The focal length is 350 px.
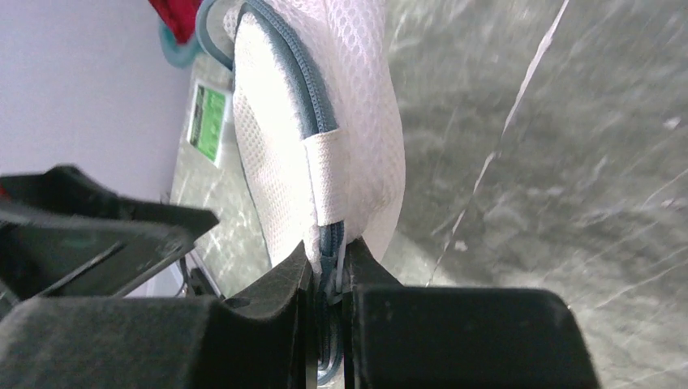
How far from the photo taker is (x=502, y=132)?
8.24 inches

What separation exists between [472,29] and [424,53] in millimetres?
36

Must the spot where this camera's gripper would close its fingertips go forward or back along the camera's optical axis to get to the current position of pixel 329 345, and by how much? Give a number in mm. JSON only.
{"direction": "back", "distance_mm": 41}

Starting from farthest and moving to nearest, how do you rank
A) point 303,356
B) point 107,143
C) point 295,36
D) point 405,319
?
point 107,143 > point 295,36 > point 303,356 > point 405,319

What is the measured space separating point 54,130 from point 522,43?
59.3 centimetres

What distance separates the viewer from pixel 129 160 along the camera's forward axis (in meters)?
0.573

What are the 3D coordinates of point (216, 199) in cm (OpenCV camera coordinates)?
(-18.8, 1.0, 49.3)

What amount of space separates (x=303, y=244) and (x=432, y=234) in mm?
146

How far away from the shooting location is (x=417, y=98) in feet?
0.826

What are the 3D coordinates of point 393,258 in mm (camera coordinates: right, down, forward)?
(32, 50, 268)

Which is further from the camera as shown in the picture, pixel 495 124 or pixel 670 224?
pixel 495 124

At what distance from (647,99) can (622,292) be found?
0.302ft

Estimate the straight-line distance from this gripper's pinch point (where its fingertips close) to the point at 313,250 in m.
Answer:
0.039

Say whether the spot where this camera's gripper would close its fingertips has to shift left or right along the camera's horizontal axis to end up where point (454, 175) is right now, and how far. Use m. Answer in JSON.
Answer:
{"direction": "right", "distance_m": 0.074}

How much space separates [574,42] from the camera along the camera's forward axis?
0.598 feet

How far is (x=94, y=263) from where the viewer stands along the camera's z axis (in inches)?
7.43

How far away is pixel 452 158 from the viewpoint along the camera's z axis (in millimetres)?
233

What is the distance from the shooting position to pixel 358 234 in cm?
12.3

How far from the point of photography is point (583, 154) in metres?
0.179

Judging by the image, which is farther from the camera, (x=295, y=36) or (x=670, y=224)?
(x=670, y=224)

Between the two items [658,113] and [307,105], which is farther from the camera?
[658,113]

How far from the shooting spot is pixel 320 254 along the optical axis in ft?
0.357

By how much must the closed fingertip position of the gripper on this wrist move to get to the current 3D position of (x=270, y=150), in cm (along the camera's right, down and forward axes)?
(-2.9, -3.7, 0.4)

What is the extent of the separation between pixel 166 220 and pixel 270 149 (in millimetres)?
157

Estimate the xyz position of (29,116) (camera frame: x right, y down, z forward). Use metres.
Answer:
(-0.432, -0.103, 0.468)

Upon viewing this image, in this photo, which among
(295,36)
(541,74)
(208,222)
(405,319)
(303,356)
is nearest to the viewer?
(405,319)

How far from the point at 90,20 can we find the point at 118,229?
42.6 cm
